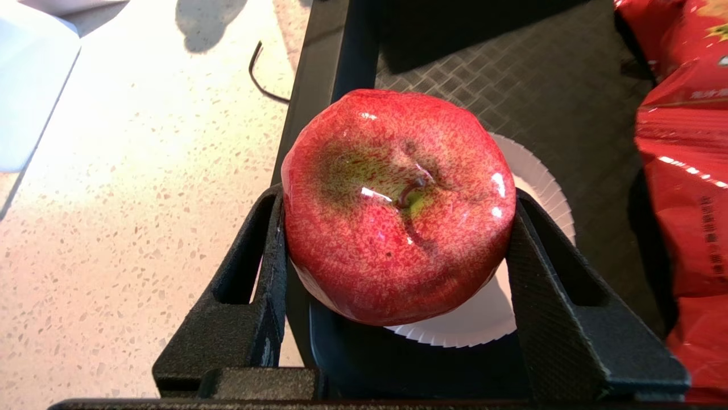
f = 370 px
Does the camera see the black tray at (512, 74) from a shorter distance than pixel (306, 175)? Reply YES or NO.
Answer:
NO.
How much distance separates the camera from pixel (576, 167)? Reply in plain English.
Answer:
Its depth is about 17.2 cm.
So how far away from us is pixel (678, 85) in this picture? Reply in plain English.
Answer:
Estimated at 13.0 cm.
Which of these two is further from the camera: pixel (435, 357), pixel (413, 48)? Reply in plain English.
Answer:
I think pixel (413, 48).
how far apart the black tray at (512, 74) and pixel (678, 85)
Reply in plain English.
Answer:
~7.8 cm
